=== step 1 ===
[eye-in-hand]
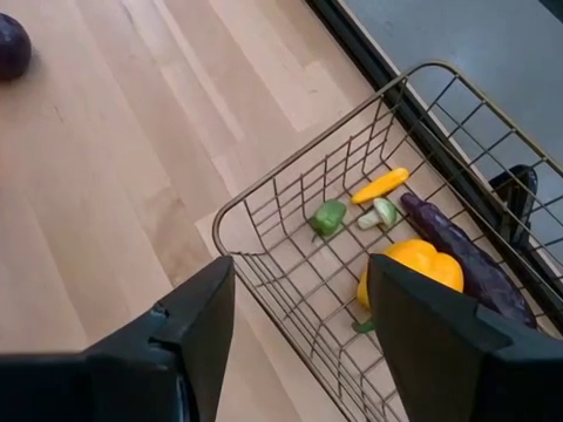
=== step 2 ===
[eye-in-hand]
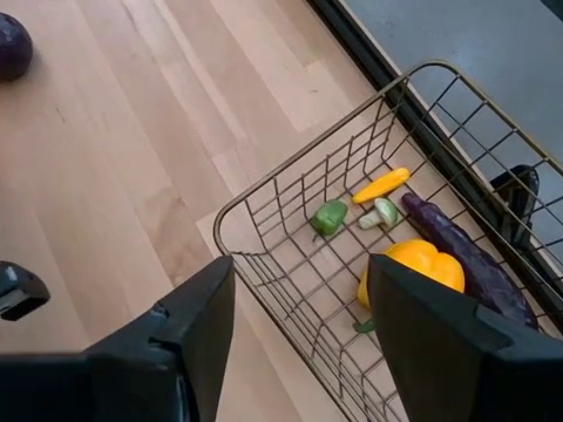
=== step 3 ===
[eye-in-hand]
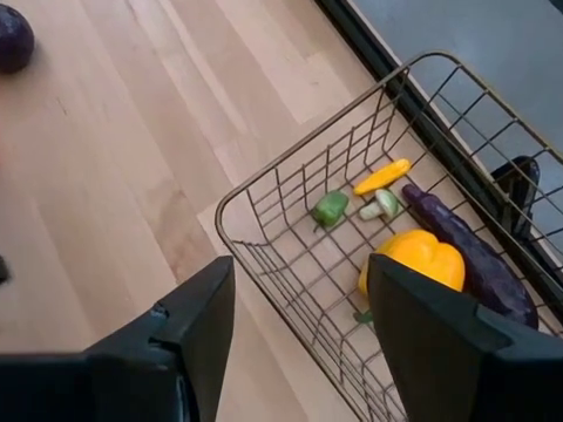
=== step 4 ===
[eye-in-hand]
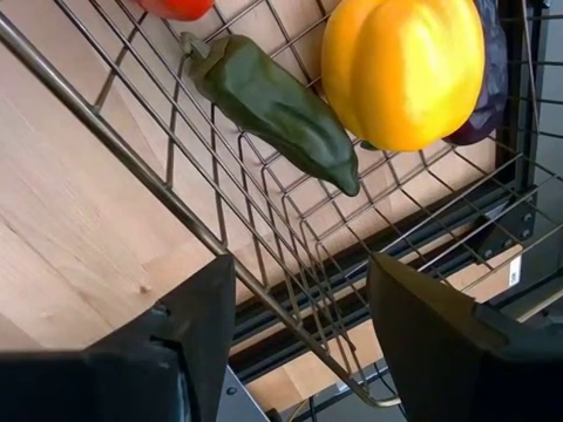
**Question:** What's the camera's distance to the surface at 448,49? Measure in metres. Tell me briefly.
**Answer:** That's 0.182 m.

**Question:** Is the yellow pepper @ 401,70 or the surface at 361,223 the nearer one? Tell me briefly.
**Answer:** That's the yellow pepper @ 401,70.

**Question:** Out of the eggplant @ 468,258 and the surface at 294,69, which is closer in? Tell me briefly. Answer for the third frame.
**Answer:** Should be the eggplant @ 468,258.

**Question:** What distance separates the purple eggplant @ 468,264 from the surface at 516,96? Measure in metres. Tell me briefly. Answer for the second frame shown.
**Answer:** Best guess: 1.289 m.

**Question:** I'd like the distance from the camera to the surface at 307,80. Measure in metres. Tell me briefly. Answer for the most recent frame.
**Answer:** Approximately 0.235 m.

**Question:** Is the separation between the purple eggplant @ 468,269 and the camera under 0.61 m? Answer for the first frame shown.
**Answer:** yes

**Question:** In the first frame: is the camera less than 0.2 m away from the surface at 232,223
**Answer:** no

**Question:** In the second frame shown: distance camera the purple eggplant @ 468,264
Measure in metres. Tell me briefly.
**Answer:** I'd say 0.335 m.

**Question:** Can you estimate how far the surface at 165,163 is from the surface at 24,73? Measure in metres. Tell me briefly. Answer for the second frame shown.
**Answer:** It comes to 0.211 m.

